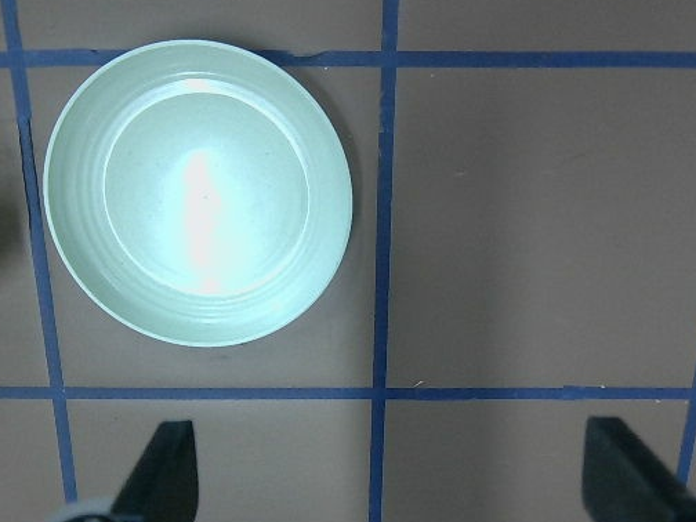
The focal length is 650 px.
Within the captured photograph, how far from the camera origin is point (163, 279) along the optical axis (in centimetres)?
44.8

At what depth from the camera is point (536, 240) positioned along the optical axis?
0.452 metres

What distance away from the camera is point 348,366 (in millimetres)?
476

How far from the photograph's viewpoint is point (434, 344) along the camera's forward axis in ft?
1.548

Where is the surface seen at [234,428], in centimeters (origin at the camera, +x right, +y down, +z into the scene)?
(-8.7, 12.8, 48.9)

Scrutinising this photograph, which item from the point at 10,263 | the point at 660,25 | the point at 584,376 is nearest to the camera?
the point at 660,25

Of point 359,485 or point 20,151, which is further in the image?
point 359,485

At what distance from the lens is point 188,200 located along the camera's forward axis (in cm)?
43.5

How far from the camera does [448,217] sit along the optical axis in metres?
0.446

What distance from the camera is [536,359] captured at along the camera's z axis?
1.562 feet

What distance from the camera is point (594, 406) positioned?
0.488 m

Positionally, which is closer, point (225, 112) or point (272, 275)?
point (225, 112)

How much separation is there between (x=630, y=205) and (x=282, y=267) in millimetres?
243

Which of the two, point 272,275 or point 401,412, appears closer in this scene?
point 272,275

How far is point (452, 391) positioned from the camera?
48.3cm

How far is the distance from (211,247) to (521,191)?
0.705ft

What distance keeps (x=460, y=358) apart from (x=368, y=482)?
0.411ft

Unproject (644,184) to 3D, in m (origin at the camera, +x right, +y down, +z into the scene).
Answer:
(0.201, -0.052, 0.442)

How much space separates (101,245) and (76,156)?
0.199ft

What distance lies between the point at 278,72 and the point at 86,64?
12.8 centimetres

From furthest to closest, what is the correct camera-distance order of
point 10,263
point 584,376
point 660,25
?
point 584,376 > point 10,263 > point 660,25

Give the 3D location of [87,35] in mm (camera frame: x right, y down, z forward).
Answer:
(-165, -143, 411)

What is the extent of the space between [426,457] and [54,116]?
36.1 centimetres
